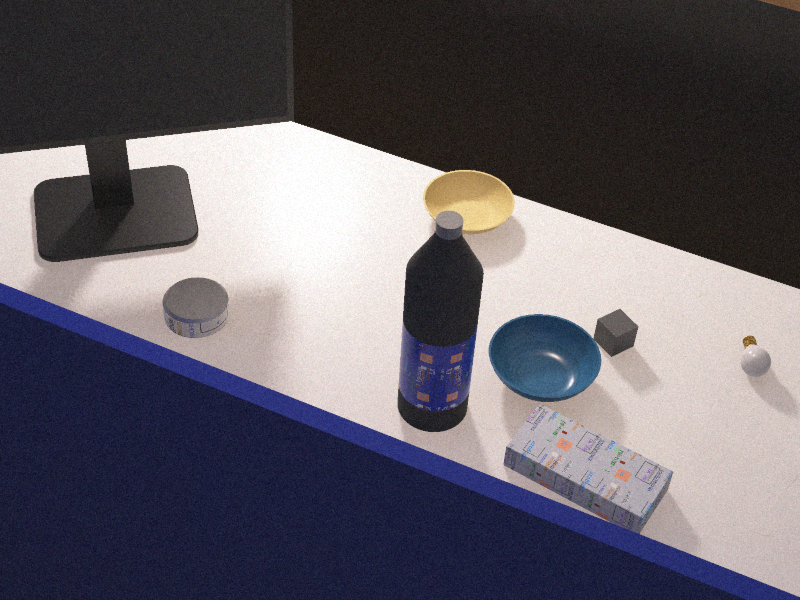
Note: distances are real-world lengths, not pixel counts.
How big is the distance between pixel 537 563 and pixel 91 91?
96.6 centimetres

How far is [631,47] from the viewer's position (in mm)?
2110

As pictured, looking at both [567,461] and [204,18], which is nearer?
[567,461]

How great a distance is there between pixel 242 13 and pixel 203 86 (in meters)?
0.12

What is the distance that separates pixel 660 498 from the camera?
1.56 metres

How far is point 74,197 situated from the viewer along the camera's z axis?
1891 millimetres

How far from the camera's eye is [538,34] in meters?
2.17

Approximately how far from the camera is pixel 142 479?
1249mm

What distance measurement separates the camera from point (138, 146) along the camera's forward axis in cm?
199.2

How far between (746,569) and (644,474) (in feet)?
0.51

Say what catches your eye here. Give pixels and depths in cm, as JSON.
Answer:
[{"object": "bowl", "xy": [470, 199], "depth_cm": 193.4}, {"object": "bottle", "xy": [439, 328], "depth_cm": 149.9}]

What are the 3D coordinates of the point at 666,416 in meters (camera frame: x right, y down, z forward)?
(0.334, 0.146, 1.665)

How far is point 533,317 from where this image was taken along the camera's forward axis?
172.1 centimetres

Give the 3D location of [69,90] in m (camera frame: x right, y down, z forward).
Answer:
(-0.427, -0.271, 1.715)

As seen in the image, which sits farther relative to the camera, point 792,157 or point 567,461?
point 792,157

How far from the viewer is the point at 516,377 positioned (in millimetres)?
1694

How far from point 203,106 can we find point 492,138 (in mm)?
715

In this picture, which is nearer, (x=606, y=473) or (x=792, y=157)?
(x=606, y=473)
